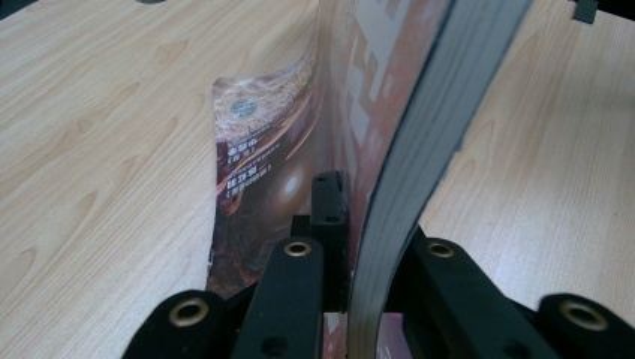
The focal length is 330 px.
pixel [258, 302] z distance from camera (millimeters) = 58
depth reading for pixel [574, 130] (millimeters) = 277
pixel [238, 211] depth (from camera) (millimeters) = 233
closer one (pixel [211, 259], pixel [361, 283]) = pixel [361, 283]
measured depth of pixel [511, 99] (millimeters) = 294
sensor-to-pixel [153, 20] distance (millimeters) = 336
